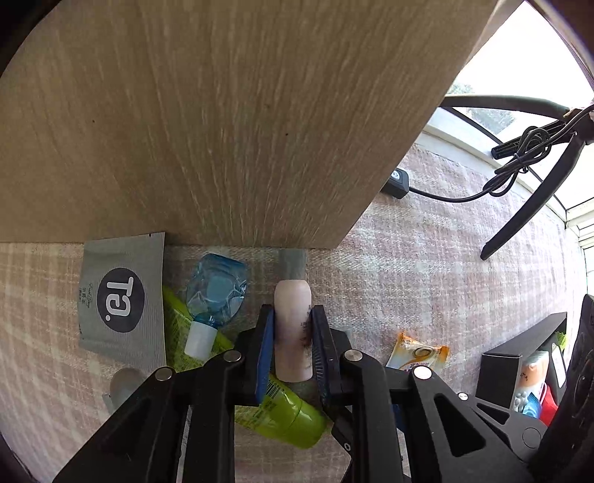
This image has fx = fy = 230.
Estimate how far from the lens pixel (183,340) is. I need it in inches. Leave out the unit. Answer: 3.7
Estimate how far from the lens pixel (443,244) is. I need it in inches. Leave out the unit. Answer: 5.8
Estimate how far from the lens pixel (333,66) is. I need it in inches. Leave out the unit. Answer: 1.4
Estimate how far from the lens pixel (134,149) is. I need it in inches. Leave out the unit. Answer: 1.9
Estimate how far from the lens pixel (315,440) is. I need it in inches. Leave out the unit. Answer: 3.4
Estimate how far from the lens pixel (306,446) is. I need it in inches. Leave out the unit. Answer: 3.3
